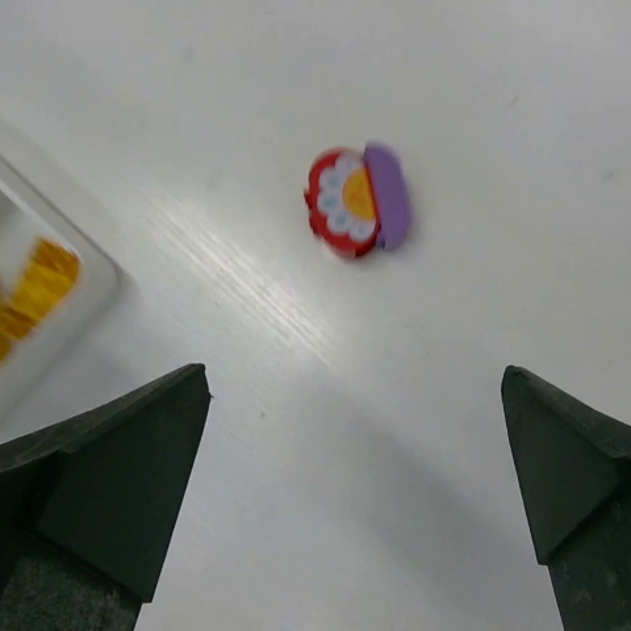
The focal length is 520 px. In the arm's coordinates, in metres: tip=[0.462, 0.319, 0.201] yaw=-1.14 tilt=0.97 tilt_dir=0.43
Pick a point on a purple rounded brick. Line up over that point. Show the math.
Purple rounded brick: pixel (380, 161)
Spot straight below the gripper: (364, 371)
Error right in the picture ≈ 0.009 m
Error up in the picture ≈ 0.127 m
Picture right, in the arm's axes = (cos(yaw), sin(yaw)) = (cos(-1.14), sin(-1.14)) = (0.418, -0.909)
Picture up, in the arm's axes = (-sin(yaw), cos(yaw)) = (0.909, 0.418)
Move = error right × picture right + error up × picture up = 0.009 × (0.418, -0.909) + 0.127 × (0.909, 0.418) = (0.119, 0.045) m
New position = tip + move = (0.462, 0.319) + (0.119, 0.045) = (0.581, 0.364) m
Length of the move = √(0.119² + 0.045²) = 0.127 m
Already lined up (within 0.02 m)? 0.127 ≥ 0.02, so no
